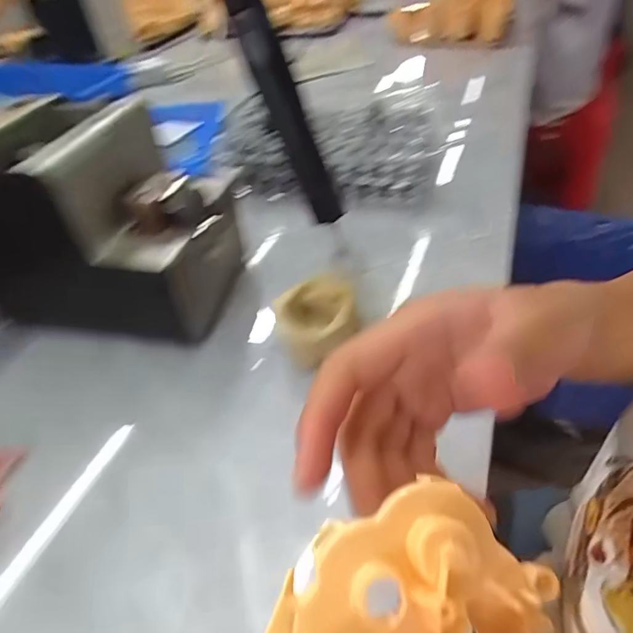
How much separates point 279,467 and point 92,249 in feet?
0.621

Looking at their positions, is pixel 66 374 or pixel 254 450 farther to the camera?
pixel 66 374

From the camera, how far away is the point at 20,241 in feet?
0.996

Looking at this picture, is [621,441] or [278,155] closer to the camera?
[621,441]

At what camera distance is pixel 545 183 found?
4.648ft

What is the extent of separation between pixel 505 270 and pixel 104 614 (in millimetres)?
376

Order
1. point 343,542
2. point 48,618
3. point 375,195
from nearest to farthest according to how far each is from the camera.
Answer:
point 343,542 < point 48,618 < point 375,195

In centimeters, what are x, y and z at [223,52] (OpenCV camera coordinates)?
(-23.3, -66.2, 111.2)

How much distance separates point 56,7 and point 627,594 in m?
1.094

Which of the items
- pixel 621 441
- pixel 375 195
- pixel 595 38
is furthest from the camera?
pixel 595 38

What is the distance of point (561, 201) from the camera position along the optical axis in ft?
5.075

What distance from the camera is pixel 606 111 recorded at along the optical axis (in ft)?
4.833

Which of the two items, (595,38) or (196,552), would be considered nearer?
(196,552)

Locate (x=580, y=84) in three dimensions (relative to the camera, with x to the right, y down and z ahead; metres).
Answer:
(0.756, -0.663, 1.270)

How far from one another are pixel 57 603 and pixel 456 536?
0.216m

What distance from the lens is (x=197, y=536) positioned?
0.243m

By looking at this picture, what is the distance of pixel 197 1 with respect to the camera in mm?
1344

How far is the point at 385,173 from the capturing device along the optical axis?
0.470 metres

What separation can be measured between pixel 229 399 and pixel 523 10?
1.281 meters

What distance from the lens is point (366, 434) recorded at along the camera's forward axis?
164 millimetres

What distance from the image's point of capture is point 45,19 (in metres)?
0.868

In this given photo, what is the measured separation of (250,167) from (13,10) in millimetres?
934

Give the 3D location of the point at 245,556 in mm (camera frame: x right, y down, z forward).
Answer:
(-38, 128, 237)
